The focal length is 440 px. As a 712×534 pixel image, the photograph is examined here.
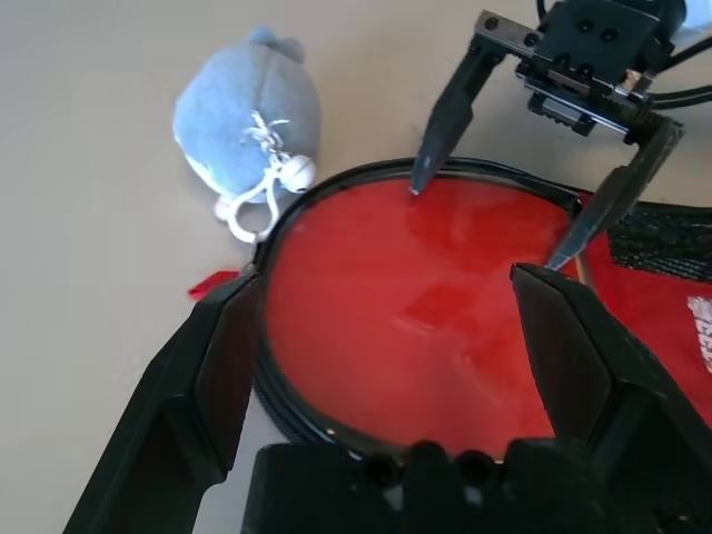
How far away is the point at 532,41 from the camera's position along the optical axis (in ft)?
0.655

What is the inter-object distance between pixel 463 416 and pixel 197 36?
0.348 m

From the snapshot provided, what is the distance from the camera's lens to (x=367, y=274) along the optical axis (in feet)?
0.676

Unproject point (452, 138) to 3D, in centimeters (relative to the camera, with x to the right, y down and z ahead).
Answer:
(4.7, -6.3, 21.3)

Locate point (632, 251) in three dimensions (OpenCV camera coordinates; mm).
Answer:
(130, -8, 205)

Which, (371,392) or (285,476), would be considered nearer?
(285,476)

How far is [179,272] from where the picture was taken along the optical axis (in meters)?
0.209

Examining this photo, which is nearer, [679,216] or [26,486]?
[26,486]

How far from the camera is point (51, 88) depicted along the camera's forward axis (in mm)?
302

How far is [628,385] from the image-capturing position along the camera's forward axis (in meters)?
0.072

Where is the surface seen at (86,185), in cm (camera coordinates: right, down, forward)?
(-15.1, -4.7, 24.4)

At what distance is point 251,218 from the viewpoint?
0.760ft

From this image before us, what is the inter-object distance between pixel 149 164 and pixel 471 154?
0.191 m

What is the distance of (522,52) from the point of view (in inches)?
7.80

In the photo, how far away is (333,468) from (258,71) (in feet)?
0.661

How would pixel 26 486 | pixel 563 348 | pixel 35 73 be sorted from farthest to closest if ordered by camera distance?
pixel 35 73 → pixel 26 486 → pixel 563 348

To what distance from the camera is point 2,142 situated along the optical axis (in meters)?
0.265

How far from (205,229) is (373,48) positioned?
212 mm

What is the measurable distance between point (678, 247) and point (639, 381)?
0.564 ft

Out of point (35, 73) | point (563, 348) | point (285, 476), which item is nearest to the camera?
point (285, 476)

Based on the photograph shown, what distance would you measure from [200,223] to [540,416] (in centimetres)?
18.3

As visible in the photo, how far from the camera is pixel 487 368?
17.9 centimetres
